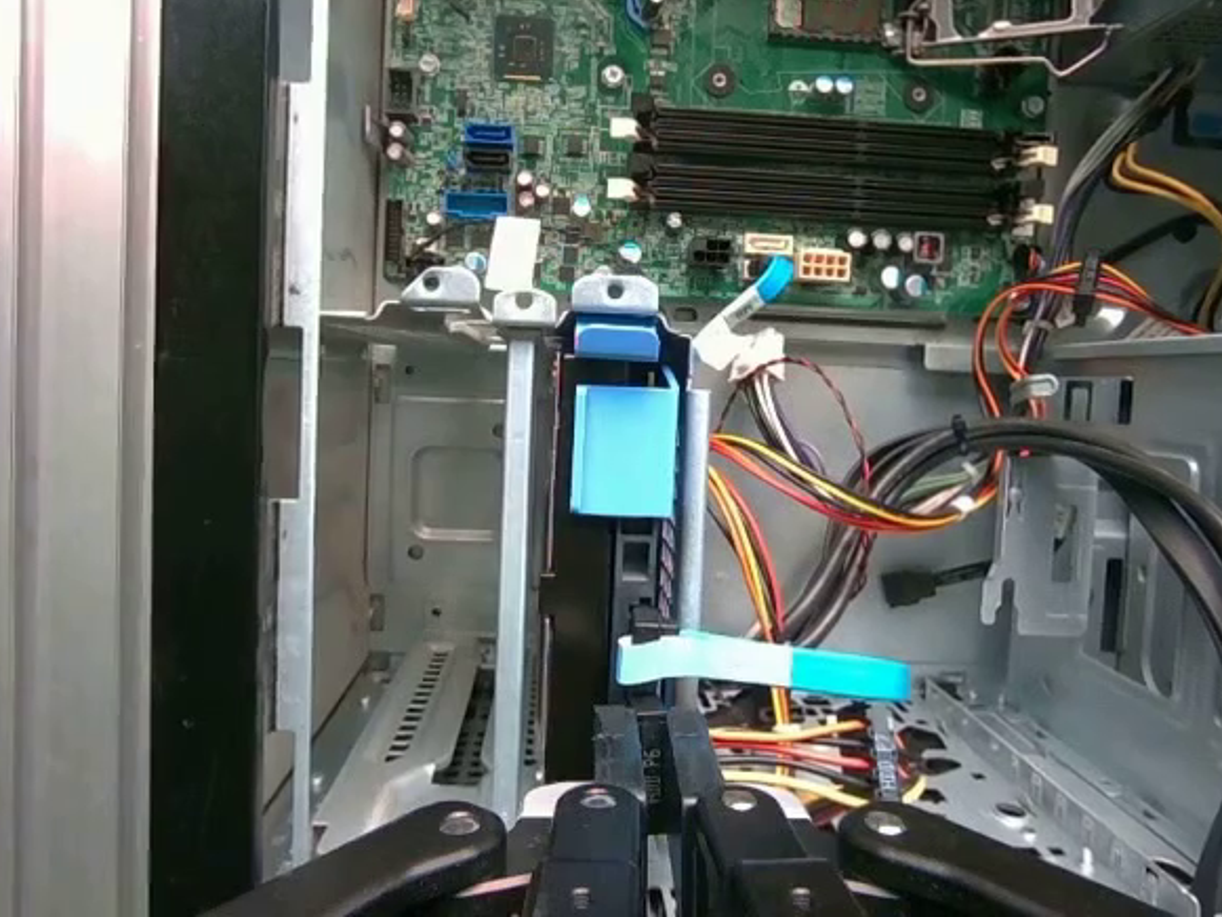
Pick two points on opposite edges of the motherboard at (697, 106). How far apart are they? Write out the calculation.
Real size ≈ 24.2 cm
Edges: (386, 101), (1044, 112)
Apparent size = √((1044 − 386)² + (112 − 101)²) = 658 px
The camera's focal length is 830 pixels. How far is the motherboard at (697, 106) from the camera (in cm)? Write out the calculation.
Depth = focal length × real size ÷ apparent size = 830 × 24.2 ÷ 658 = 30.5 cm
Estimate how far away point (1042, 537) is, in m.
0.276
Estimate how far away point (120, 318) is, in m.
0.315
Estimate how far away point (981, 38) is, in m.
0.294
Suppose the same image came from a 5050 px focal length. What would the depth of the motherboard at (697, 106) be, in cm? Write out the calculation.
Depth = focal length × real size ÷ apparent size = 5050 × 24.2 ÷ 658 = 185.7 cm
